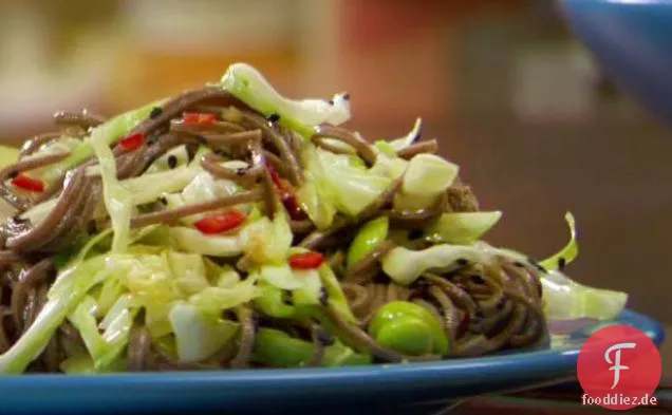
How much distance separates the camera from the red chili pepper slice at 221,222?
19.2 inches

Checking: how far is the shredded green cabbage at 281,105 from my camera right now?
20.9 inches

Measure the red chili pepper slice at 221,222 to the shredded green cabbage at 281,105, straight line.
2.4 inches

